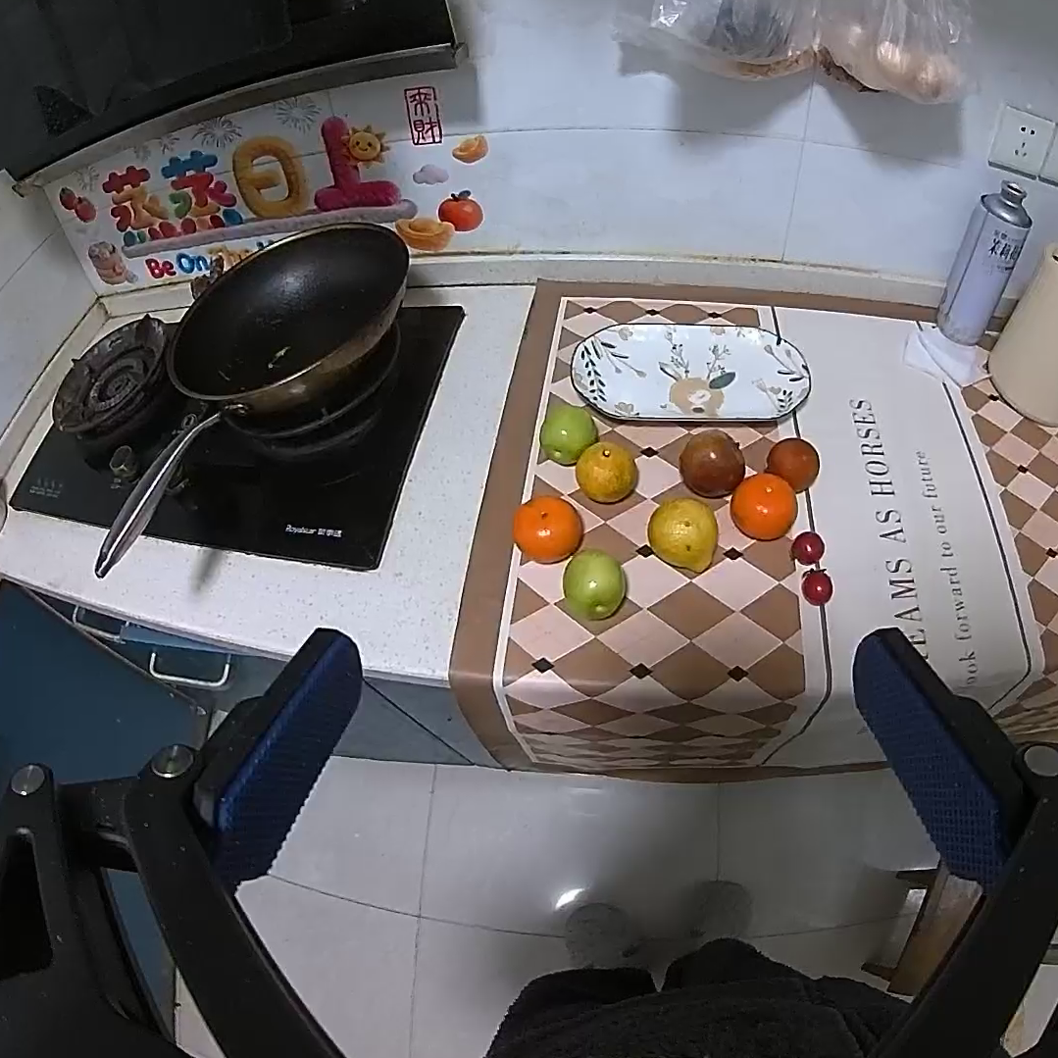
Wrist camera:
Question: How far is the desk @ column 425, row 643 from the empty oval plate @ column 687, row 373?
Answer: Around 42.5 centimeters, point to point.

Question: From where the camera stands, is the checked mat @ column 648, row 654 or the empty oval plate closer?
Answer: The checked mat is nearer the lens.

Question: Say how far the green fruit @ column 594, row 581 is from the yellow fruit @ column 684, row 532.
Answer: The distance is about 9.0 centimeters.

